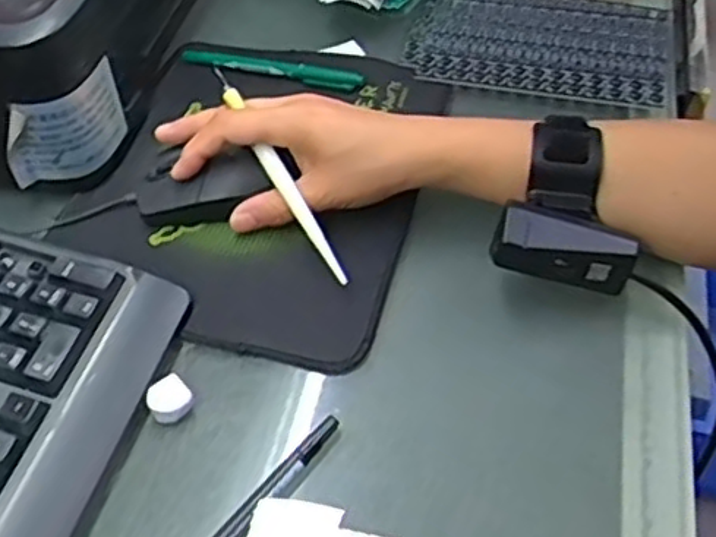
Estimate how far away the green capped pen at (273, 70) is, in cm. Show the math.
Opposite edges: (182, 53), (364, 85)
True size across the view ≈ 13.1 cm
Size in the image = √((364 − 182)² + (85 − 53)²) = 185 px
Focal length ≈ 830 px
Distance from the camera = focal length × true size ÷ size in the image = 830 × 13.1 ÷ 185 = 58.8 cm
